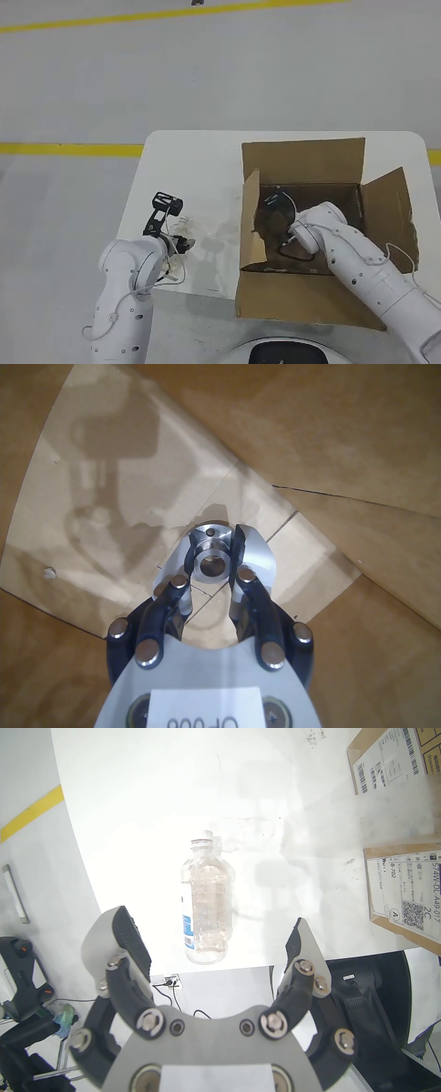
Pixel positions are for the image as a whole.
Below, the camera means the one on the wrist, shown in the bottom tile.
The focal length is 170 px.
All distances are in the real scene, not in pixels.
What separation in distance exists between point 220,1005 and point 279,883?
3.352 ft

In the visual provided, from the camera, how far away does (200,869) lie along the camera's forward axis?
21.4cm

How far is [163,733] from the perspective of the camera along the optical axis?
0.220 m

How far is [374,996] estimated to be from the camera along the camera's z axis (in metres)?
0.571

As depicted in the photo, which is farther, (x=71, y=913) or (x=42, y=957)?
(x=42, y=957)

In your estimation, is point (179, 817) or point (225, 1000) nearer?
point (179, 817)

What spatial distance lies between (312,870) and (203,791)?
19.4 cm

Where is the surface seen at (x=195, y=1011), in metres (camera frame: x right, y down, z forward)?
(-0.128, 0.668, 1.087)

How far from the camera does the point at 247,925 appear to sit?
27.4 cm

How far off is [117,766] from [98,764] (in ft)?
0.121

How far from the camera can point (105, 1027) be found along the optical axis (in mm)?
73

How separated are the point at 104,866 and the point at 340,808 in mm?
383

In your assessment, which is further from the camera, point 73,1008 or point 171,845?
point 73,1008

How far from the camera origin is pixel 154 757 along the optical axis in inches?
9.13

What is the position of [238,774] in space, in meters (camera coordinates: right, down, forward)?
(0.032, -0.190, 0.219)

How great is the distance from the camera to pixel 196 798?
238mm

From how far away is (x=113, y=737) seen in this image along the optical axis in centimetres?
23.3
